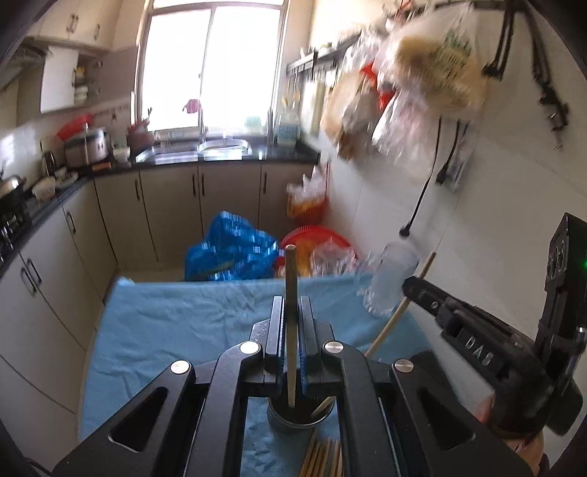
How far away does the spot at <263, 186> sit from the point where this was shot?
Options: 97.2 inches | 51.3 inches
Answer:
51.3 inches
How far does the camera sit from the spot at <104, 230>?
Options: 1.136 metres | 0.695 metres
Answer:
1.136 metres
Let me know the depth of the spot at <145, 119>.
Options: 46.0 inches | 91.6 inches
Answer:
46.0 inches
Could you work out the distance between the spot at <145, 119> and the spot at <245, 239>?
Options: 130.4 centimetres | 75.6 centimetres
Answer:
130.4 centimetres
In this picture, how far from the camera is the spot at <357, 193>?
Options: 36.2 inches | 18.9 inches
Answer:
36.2 inches
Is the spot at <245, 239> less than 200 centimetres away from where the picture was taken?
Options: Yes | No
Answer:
Yes
